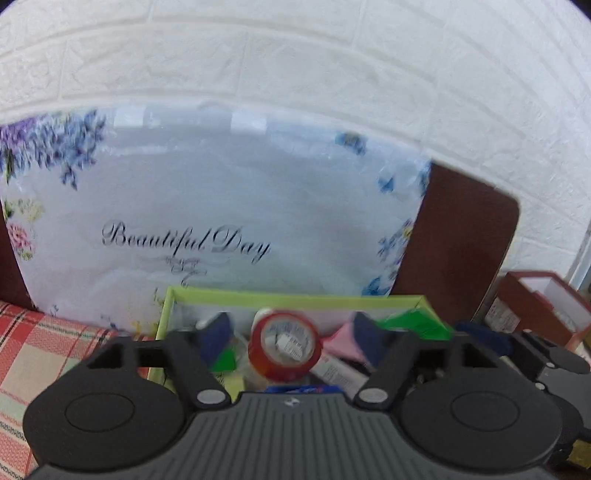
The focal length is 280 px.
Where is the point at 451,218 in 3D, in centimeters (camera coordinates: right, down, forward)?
(18.9, -3.7, 28.4)

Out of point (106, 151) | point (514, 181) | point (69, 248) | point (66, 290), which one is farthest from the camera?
point (514, 181)

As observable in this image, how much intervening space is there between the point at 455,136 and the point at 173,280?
0.35 m

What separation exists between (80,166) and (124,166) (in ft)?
0.16

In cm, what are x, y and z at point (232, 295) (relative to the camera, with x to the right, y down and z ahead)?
(-5.5, 4.3, 25.2)

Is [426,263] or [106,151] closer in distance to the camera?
[106,151]

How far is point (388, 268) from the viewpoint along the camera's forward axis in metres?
0.30

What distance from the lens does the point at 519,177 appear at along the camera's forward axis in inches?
11.72

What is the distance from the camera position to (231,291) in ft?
0.92

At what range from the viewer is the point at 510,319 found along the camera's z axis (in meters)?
0.35

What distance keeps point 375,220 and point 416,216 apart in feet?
0.17

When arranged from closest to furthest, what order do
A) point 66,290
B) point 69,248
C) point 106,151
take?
point 106,151, point 69,248, point 66,290

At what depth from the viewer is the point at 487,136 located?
0.859ft

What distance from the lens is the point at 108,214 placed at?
0.717 ft

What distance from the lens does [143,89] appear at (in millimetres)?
192

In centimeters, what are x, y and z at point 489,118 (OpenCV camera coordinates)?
(25.0, -16.6, 24.9)

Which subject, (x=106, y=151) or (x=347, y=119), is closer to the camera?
(x=106, y=151)

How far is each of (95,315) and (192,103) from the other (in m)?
0.27

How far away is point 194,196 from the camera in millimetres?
228

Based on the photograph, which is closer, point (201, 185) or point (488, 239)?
point (201, 185)

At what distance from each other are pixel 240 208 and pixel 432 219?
0.685ft

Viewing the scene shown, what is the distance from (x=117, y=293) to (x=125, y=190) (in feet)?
0.41

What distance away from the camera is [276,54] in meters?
0.20
